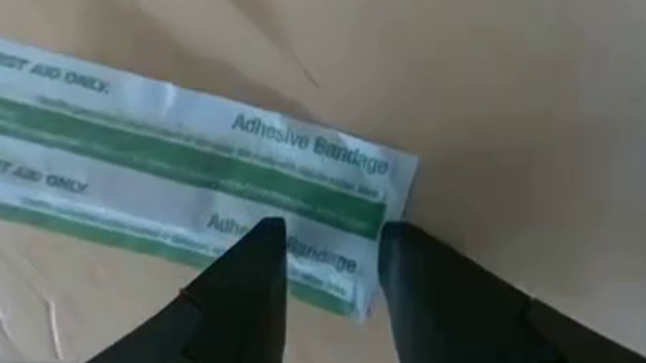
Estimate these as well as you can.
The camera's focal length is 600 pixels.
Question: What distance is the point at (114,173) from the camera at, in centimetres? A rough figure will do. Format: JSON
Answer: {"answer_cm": 11}

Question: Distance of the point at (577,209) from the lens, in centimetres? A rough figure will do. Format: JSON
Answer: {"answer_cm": 9}

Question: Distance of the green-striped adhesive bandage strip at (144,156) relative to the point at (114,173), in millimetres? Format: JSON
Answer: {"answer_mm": 7}

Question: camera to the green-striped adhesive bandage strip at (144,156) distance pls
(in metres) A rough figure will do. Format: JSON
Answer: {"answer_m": 0.10}

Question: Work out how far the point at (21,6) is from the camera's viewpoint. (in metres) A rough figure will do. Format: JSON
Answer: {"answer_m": 0.10}

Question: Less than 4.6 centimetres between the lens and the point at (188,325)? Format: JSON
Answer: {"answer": false}

